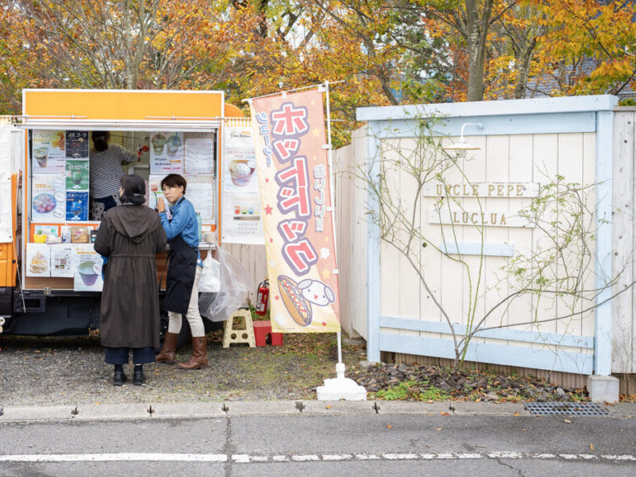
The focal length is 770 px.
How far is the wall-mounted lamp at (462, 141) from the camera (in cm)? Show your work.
Edge pixels: (443, 147), (481, 148)
Actual span ≈ 31.7 cm
Span in pixels = sqrt((481 - 443)^2 + (148 - 147)^2) = 38 px
Depth = focal length * actual span / span in pixels = 770 * 31.7 / 38 = 642.3 cm
